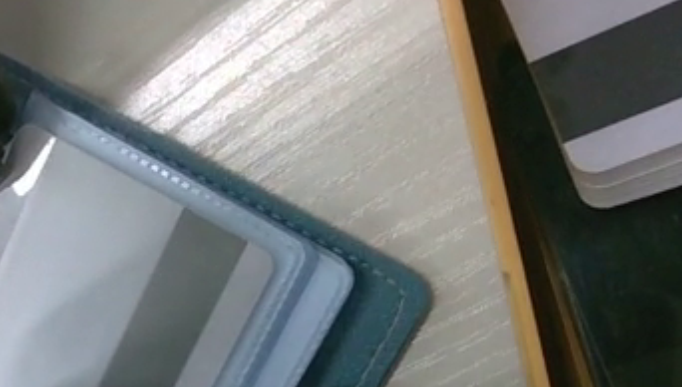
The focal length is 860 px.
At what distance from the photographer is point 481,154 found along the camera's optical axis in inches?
4.21

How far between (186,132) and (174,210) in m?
0.02

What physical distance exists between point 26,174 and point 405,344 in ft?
0.24

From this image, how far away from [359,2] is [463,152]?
0.099 ft

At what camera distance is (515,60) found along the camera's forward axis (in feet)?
0.42

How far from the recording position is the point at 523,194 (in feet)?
0.42

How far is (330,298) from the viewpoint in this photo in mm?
145

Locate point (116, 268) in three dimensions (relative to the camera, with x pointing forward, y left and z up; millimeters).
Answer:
(151, 40, -13)

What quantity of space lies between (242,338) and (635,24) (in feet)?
0.24

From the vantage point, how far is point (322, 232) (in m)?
0.15

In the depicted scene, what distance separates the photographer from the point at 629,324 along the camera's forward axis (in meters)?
0.12

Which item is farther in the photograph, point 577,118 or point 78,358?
point 78,358

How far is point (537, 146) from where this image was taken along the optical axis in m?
0.13

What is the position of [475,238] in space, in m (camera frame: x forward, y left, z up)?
(0.150, -0.021, -0.008)

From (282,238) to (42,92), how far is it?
0.175 feet

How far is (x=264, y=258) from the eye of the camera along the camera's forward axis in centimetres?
14.7

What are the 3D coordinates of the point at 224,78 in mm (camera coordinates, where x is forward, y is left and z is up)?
(157, 21, 20)

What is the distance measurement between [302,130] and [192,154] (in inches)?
0.77

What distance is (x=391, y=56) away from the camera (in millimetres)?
152
